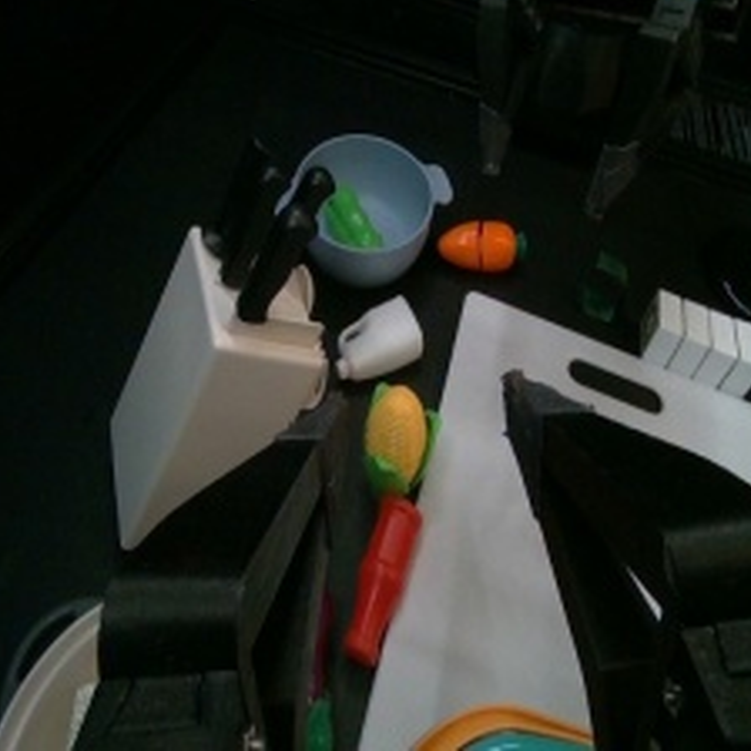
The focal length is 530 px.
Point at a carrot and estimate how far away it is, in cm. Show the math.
Position in the image: (481, 239)
Opposite edges: (437, 248), (514, 248)
Span in the image = 514 - 437 = 77 px
Real span: about 7.0 cm
Depth = focal length * real span / span in the image = 530 * 7.0 / 77 = 48.2 cm
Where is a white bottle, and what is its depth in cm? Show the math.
Position in the image: (377, 340)
Opposite edges: (337, 363), (418, 323)
Span in the image = sqrt((418 - 337)^2 + (363 - 323)^2) = 90 px
Real span: about 6.7 cm
Depth = focal length * real span / span in the image = 530 * 6.7 / 90 = 39.5 cm
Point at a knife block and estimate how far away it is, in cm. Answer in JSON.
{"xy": [216, 367], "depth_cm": 25.6}
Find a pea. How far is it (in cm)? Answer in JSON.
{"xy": [357, 226], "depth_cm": 45.7}
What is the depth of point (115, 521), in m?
0.34
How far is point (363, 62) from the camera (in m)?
0.65
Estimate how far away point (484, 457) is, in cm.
39.5
